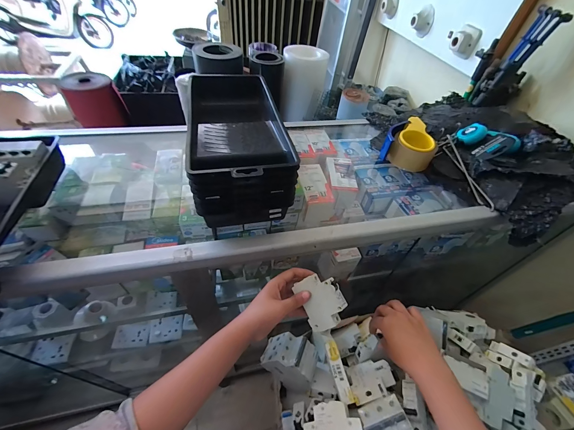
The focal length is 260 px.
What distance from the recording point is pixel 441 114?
0.72 meters

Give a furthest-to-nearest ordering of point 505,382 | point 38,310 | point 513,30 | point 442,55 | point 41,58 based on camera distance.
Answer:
point 41,58 > point 442,55 > point 513,30 > point 38,310 > point 505,382

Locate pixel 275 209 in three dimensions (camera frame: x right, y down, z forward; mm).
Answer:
(-19, -9, 422)

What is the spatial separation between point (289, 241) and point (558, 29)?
0.98 m

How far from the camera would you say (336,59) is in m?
1.58

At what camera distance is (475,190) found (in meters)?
0.56

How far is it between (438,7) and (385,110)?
0.45m

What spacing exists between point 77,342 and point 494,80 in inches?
57.17

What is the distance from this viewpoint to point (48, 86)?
4.071 feet

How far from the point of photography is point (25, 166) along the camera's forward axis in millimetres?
420

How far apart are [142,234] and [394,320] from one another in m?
0.54

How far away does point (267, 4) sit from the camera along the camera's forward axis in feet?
6.51

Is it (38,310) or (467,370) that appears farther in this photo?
(38,310)

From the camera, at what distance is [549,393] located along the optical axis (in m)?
0.61

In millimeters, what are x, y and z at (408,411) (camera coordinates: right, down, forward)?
(163, 264, 344)

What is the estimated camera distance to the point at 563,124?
739mm

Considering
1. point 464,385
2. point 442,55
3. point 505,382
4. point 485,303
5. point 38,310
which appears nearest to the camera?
point 464,385

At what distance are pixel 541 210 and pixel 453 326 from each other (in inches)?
11.21

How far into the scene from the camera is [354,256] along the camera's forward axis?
1.882 feet

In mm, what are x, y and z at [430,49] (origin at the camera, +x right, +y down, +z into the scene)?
(644, -744, 1148)

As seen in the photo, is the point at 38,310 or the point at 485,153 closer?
the point at 485,153

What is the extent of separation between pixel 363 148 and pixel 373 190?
0.19 metres
